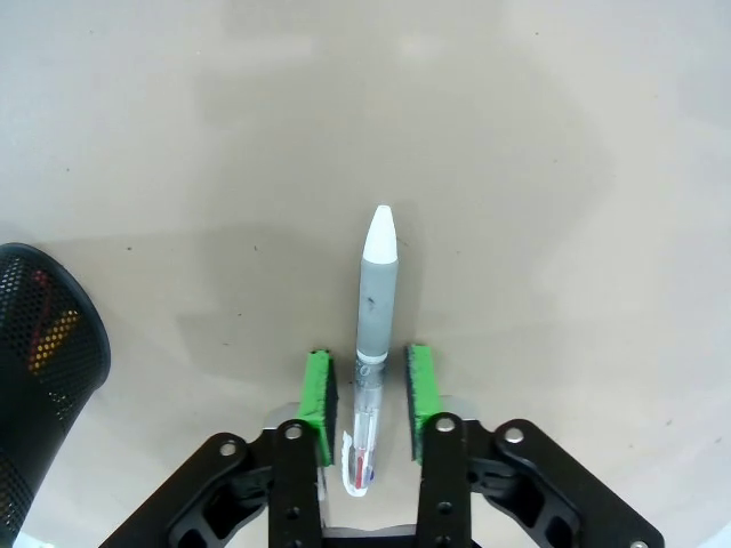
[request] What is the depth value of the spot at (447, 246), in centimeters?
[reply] 12.9
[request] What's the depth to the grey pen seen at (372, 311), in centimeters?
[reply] 13.0
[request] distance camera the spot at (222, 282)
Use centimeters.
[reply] 13.5
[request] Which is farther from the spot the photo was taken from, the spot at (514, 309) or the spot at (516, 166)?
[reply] spot at (514, 309)
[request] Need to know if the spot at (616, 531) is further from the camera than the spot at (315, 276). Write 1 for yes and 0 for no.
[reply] 0
